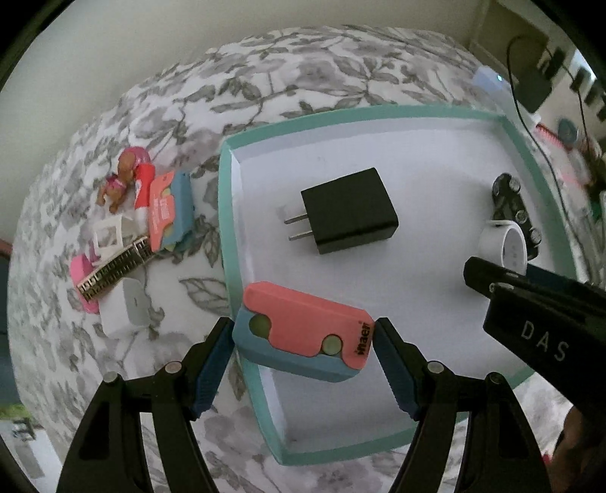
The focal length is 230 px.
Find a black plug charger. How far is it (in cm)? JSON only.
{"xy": [350, 211], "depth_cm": 13.1}
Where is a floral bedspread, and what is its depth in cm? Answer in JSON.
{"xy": [276, 76], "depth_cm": 20.4}
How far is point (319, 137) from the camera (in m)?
0.174
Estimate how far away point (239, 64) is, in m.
0.229
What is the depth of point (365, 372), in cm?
13.6
